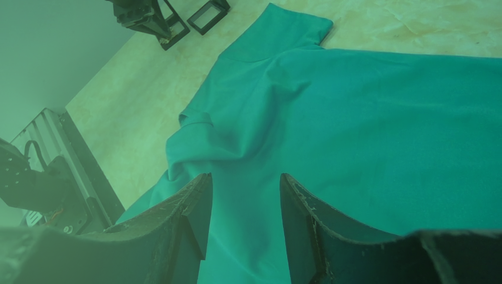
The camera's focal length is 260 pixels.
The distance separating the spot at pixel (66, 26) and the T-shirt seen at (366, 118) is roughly 0.675 m.
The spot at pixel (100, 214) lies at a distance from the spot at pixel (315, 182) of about 0.347 m.
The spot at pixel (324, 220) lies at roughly 0.082 m from the camera.
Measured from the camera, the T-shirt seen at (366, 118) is 0.306 m away.
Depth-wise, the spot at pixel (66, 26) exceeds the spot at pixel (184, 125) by 0.301 m.
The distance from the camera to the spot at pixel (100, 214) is 0.412 m.
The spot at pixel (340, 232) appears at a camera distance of 0.069 m.
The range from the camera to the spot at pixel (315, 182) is 0.297 m.
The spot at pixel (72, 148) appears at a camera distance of 0.530 m.
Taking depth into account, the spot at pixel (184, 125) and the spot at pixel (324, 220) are 0.227 m apart.
